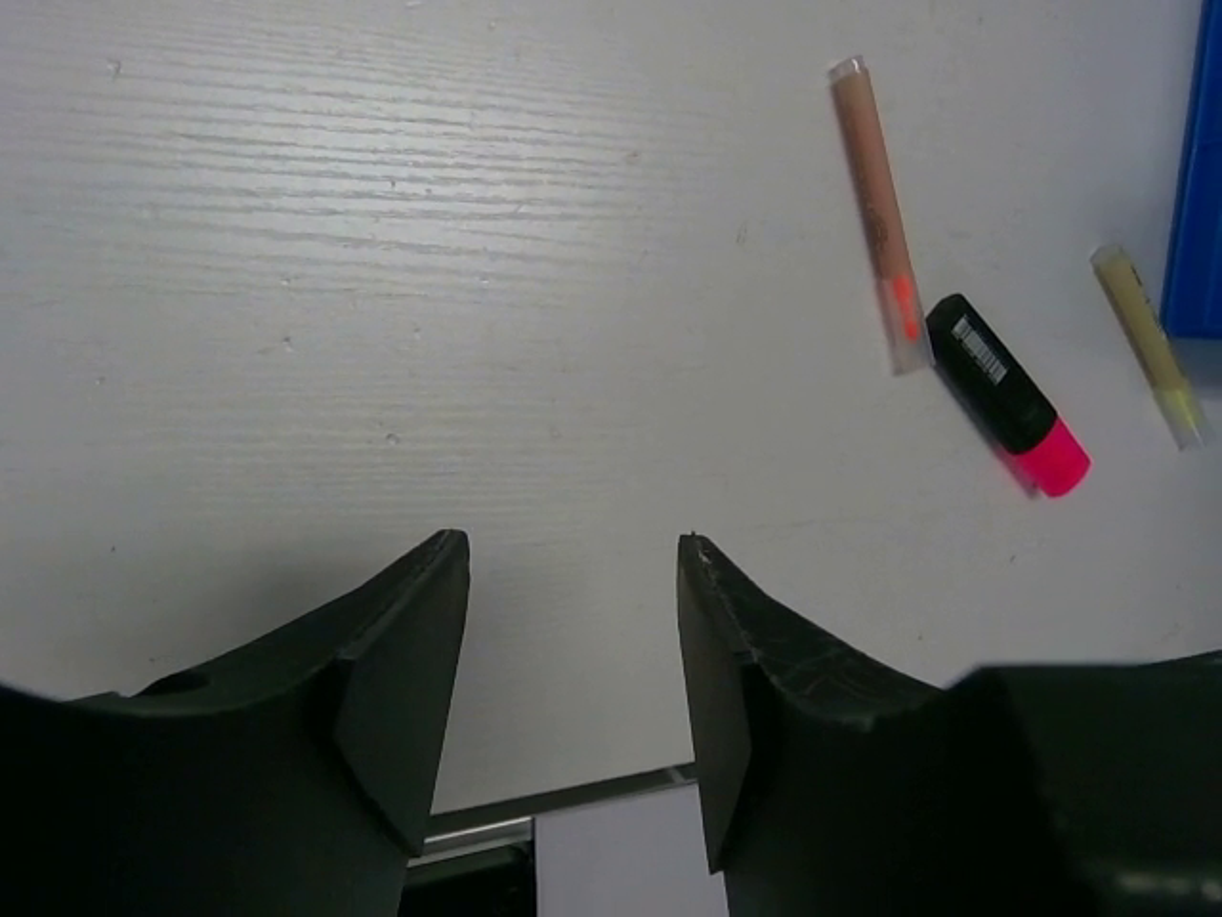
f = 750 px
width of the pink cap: 24 mm
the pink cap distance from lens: 322 mm
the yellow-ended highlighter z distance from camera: 328 mm
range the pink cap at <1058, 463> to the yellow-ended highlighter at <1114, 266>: 92 mm
